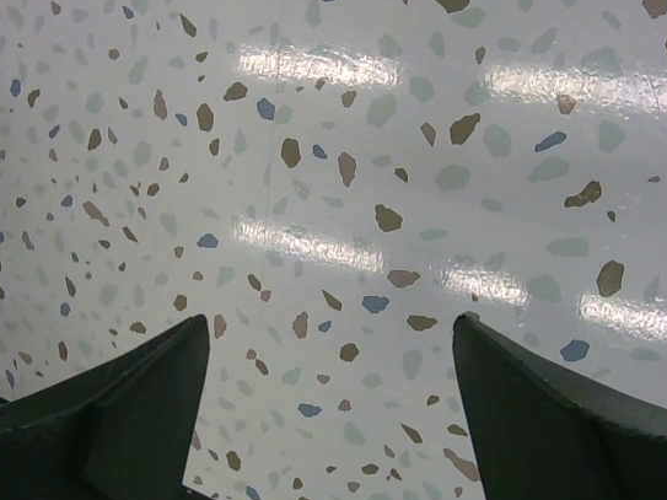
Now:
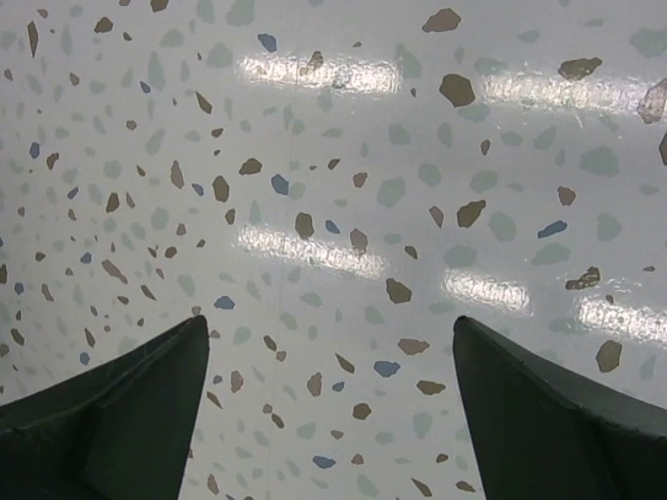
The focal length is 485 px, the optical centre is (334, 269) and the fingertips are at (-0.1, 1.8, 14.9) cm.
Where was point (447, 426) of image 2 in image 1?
[439, 365]
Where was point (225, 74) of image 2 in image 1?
out of view
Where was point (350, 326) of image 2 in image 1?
[337, 259]
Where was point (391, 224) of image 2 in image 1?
[381, 144]
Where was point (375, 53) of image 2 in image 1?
out of view
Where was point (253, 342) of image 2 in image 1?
[237, 282]
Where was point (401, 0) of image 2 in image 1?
out of view
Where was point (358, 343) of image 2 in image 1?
[345, 277]
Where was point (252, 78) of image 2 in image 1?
out of view
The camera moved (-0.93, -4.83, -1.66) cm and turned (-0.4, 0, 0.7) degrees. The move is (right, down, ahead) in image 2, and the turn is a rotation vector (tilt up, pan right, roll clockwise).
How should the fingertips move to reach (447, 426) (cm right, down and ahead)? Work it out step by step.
Match in image 1: (439, 365)
Lens distortion: small
Corrected for the turn = (439, 365) rotated by (0.4, 0, -0.7) degrees = (440, 360)
Shift in y = 360 − 426 = -66 px
Pixels from centre = 360 − 269 = 91 px
Depth = (focal length × move down − pixels from centre × move ahead) / shift = (485 × (-4.83) − 91 × (-1.66)) / (-66) = (-2342.55 − (-151.06)) / (-66) = -2191.49 / (-66) = 33.2 cm
Right of the camera = (x − centre x) × depth / focal length = (447 − 334) × 33.2 / 485 = 7.7 cm
Down from the camera = (y − centre y) × depth / focal length = (426 − 269) × 33.2 / 485 = 10.7 cm
Offset = (right, down, depth) − fingertips = (7.7, 10.7, 33.2) − (-0.1, 1.8, 14.9) = (7.8, 8.9, 18.3) cm
Would closing now pinch that exact spot? no
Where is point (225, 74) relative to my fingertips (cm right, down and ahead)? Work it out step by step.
Match in image 1: out of view, so can't triangulate
Depth by eye ≈ 32.7 cm
Right of the camera ≈ -7.4 cm
Down from the camera ≈ -13.3 cm
Offset = (right, down, depth) − fingertips = (-7.4, -13.3, 32.7) − (-0.1, 1.8, 14.9) = (-7.3, -15.1, 17.8) cm
Would closing now pinch that exact spot? no
